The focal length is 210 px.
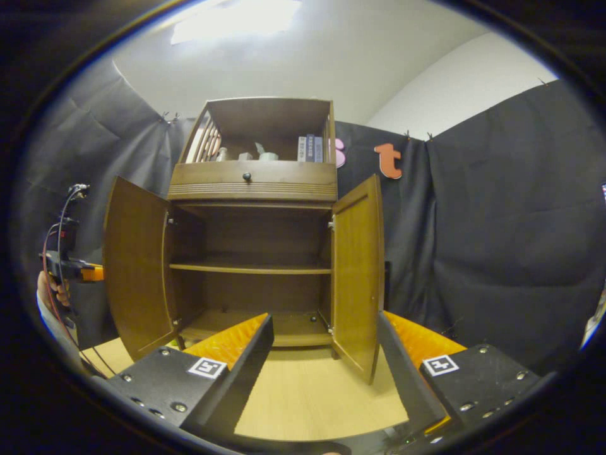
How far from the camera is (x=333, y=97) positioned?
2.056m

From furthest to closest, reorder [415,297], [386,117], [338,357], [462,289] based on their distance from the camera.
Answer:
[386,117]
[415,297]
[462,289]
[338,357]

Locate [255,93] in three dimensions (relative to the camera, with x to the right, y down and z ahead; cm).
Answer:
(-64.3, -188.5, 197.5)

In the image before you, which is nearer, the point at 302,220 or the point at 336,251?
the point at 336,251

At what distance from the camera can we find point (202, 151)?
764mm

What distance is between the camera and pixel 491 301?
0.566 m

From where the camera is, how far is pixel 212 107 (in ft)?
2.417

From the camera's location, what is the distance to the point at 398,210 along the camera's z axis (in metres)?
1.070

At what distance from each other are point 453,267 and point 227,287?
3.794 ft

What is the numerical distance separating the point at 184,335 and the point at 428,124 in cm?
216.3

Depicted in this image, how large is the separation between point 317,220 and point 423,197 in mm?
697

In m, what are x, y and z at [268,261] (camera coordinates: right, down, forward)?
(-0.155, 0.170, 0.883)

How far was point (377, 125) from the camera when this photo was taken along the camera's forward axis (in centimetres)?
219.2

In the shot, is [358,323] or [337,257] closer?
[358,323]

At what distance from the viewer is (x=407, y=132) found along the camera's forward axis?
129.5 cm

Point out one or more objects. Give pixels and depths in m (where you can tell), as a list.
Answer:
- small dark knob [247,177]: 0.568 m
- pale wooden desk [310,398]

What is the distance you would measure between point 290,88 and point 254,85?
442 mm

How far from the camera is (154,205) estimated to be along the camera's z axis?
1.521 ft
